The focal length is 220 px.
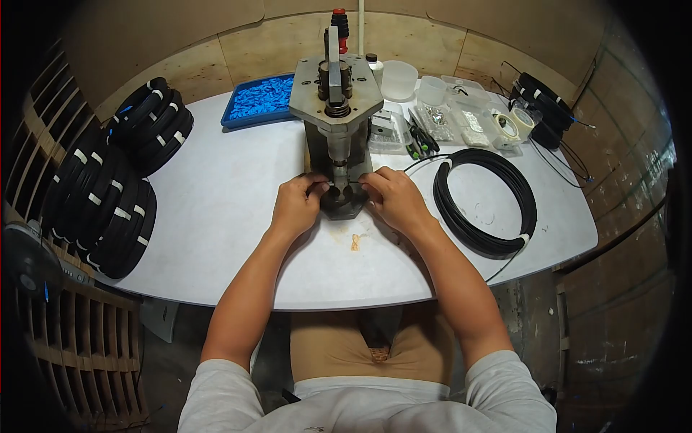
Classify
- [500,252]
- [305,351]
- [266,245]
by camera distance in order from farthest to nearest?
1. [305,351]
2. [500,252]
3. [266,245]

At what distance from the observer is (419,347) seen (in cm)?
44.3

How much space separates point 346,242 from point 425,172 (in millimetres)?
261

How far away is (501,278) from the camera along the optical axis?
1.244 feet

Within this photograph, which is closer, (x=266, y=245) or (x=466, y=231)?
(x=266, y=245)

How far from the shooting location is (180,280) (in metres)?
0.37

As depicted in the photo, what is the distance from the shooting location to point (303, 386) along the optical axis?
397 millimetres

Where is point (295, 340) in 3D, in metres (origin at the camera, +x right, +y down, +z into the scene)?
(-0.116, 0.290, 0.466)

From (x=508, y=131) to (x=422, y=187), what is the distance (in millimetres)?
395

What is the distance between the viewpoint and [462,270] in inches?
12.78

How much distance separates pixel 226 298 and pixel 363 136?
389 millimetres

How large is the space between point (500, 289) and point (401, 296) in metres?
1.13

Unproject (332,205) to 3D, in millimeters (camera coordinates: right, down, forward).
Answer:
(-22, -27, 437)

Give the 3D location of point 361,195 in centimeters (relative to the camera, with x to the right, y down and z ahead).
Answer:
(3.6, -4.8, 45.4)

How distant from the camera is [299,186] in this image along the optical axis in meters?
0.36

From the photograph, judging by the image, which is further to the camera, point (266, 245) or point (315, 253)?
point (315, 253)

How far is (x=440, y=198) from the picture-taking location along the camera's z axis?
441mm

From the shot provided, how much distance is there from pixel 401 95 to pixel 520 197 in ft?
1.54

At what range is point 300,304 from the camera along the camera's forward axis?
0.36m

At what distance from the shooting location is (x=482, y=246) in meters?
0.39

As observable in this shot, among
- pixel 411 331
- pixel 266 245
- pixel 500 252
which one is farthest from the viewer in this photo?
pixel 411 331

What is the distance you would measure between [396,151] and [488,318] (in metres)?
0.43
